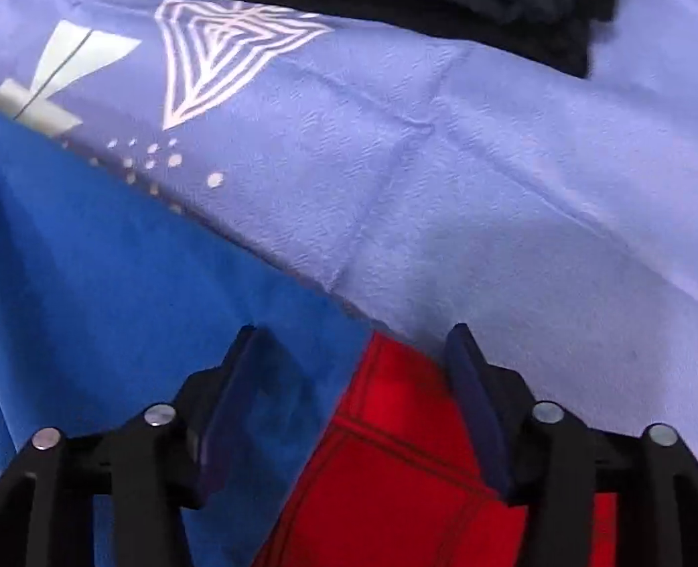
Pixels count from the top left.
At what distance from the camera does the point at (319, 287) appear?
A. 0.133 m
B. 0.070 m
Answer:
A
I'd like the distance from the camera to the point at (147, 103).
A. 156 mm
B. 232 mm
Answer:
A
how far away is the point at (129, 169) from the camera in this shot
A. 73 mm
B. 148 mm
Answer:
B
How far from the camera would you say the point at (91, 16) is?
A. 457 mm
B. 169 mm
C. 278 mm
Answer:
B
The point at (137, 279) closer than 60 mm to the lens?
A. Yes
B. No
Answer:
B
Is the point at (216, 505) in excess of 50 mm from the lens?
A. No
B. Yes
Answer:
B
